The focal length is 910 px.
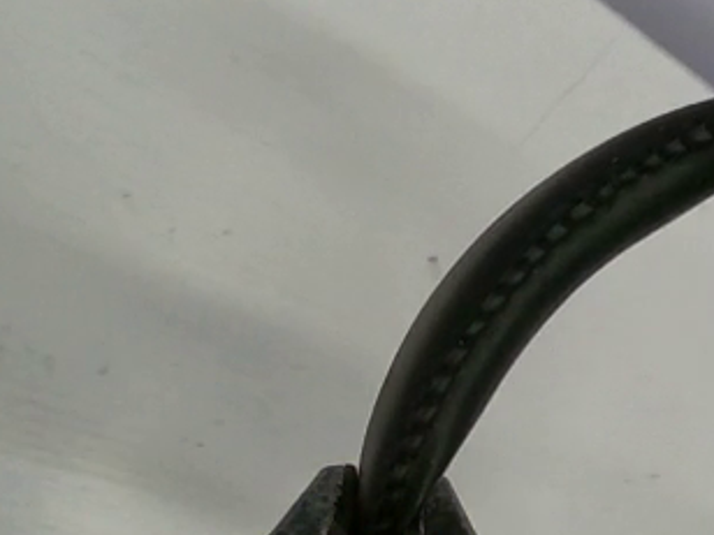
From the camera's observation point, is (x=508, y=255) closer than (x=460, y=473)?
Yes

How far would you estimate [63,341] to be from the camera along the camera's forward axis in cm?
29.7

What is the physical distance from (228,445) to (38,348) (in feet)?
0.227

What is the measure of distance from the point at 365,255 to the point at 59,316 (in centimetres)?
11.4

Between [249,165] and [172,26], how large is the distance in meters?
0.054

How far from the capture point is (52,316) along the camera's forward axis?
297 millimetres

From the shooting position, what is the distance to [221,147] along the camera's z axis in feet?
1.103

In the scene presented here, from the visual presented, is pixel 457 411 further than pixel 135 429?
No

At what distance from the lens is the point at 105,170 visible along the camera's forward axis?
0.316 meters

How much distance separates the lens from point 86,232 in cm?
30.8

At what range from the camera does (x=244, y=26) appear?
35.1cm

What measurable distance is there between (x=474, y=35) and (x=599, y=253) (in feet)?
0.966

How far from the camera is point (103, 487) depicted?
0.291 metres

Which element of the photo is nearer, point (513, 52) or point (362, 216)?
point (362, 216)

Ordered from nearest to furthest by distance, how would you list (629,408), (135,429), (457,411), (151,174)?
(457,411) < (135,429) < (151,174) < (629,408)

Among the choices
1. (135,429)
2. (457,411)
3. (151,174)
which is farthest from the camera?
(151,174)

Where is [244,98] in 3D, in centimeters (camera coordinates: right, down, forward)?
(-4.0, -6.0, 34.4)

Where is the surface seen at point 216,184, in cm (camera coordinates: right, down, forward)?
(-4.9, -2.8, 33.2)

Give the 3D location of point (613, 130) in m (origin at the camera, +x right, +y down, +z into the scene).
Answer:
(0.119, -0.063, 0.425)

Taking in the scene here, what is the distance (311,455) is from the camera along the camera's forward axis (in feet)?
1.065

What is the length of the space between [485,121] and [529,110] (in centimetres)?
2.5

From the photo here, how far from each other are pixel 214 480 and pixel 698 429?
0.234 meters

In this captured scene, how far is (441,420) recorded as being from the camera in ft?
0.377
